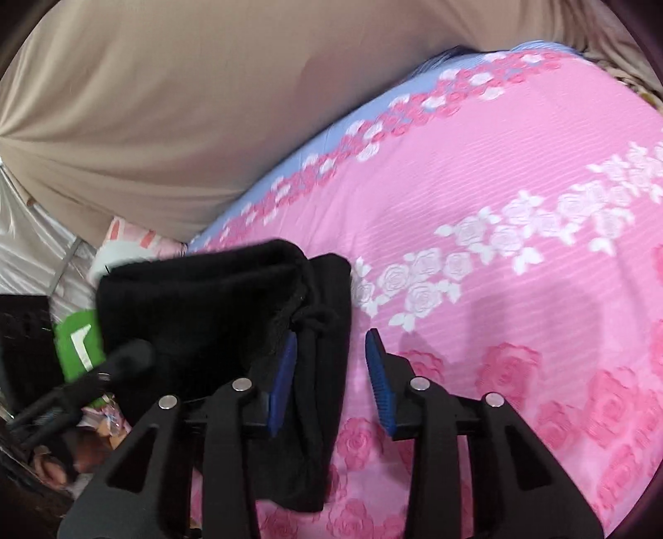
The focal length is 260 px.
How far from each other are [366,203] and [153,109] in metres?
0.455

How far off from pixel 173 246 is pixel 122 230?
0.750 feet

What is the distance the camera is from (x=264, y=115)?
402 millimetres

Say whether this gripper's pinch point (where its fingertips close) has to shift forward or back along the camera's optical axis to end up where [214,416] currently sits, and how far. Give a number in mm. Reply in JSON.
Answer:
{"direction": "back", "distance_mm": 67}

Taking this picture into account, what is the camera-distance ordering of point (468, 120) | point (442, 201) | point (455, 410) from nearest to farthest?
1. point (455, 410)
2. point (442, 201)
3. point (468, 120)

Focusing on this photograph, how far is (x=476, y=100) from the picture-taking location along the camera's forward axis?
0.743 feet

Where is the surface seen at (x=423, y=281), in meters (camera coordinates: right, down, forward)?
(0.063, 0.008, 0.163)

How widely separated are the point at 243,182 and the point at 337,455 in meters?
0.618

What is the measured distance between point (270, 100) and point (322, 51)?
0.130m

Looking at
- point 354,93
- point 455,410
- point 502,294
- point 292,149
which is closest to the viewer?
point 455,410

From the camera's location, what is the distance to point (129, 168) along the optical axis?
45.7 centimetres

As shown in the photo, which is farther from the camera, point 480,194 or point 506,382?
point 480,194

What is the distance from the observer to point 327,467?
125mm

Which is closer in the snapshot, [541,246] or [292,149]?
[541,246]

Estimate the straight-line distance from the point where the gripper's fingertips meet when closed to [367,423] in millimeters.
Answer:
61

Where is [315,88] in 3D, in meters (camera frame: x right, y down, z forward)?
(-0.025, -0.317, 0.366)

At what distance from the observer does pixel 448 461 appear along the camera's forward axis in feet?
0.149

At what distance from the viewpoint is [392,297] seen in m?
0.174

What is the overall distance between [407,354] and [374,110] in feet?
1.341

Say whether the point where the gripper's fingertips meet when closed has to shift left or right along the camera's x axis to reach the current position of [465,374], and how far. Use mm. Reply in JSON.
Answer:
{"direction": "right", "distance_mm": 71}

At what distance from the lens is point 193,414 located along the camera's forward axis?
6.4 centimetres

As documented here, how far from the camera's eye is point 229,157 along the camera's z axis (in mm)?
495

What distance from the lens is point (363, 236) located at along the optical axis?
23.1 centimetres

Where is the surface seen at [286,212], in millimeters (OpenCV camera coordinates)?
(-70, -89, 391)

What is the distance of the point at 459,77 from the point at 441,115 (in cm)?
11.2

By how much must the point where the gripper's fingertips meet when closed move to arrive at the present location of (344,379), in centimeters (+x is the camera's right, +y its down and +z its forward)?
(0.8, 3.6, 2.6)

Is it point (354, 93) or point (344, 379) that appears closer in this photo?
point (344, 379)
